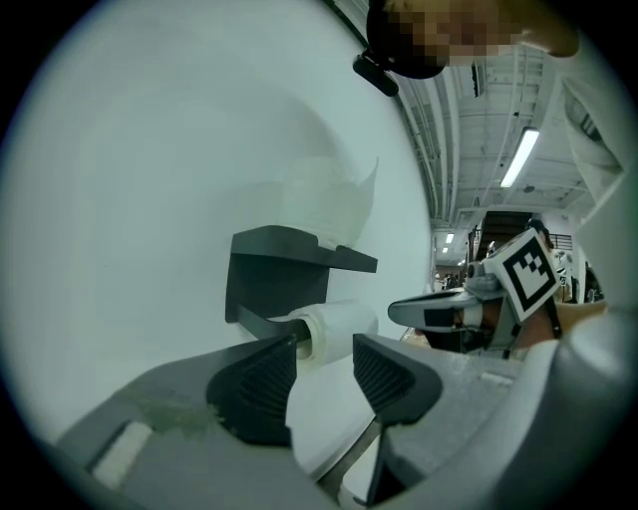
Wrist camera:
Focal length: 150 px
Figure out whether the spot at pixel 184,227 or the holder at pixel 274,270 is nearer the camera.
spot at pixel 184,227
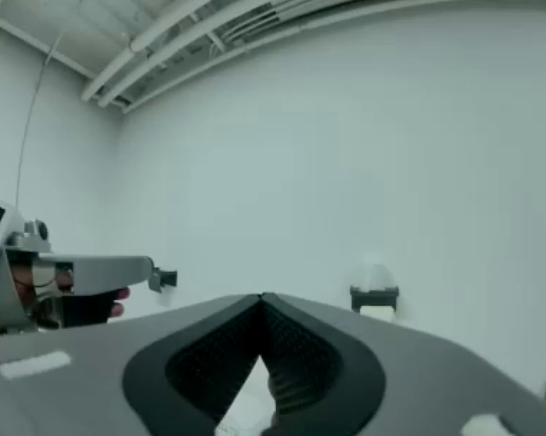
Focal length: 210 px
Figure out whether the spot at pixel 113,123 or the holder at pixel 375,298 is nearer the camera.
holder at pixel 375,298
